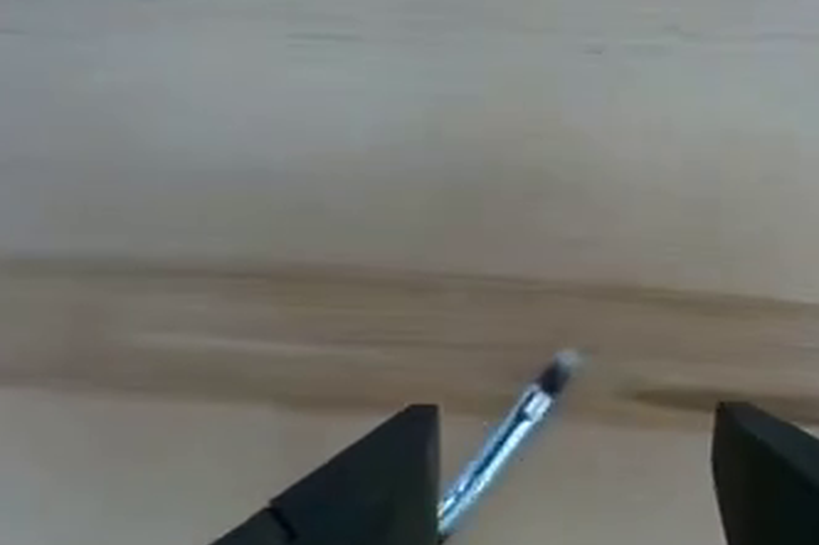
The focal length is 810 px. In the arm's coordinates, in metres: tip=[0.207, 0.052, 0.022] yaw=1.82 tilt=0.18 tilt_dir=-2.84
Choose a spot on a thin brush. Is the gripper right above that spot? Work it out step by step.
Thin brush: at (504, 442)
Where the gripper would land: (579, 375)
Gap right in the image ~ -0.013 m
Gap up in the image ~ -0.013 m
Image right, in the arm's axes = (cos(yaw), sin(yaw)) = (cos(1.82), sin(1.82)) = (-0.247, 0.969)
Image up, in the arm's axes = (-sin(yaw), cos(yaw)) = (-0.969, -0.247)
Move = gap right * image right + gap up * image up = -0.013 * (-0.247, 0.969) + (-0.013) * (-0.969, -0.247) = (0.016, -0.009) m
Goal = tip + move = (0.207, 0.052) + (0.016, -0.009) = (0.223, 0.043) m
Distance to move = sqrt(0.016**2 + (-0.009)**2) = 0.018 m
Lined up (within 0.02 m)? 0.018 < 0.02, so yes
